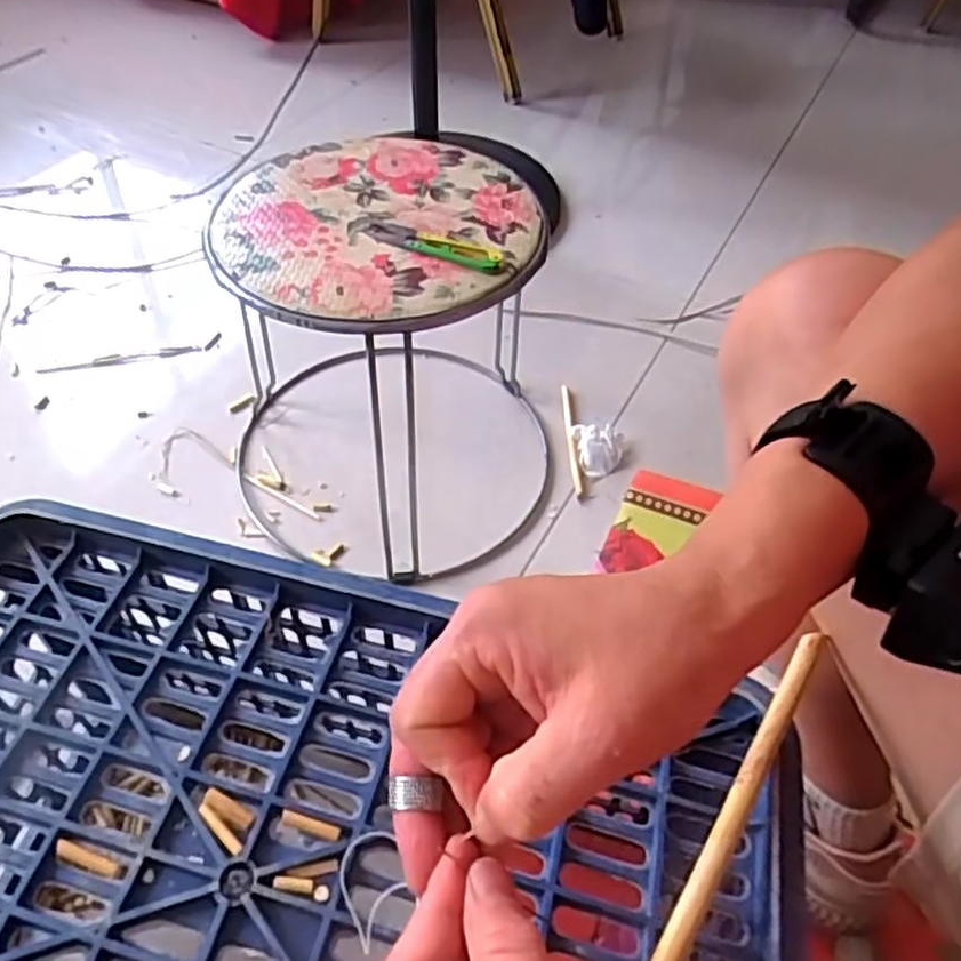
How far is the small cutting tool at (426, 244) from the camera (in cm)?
63.0
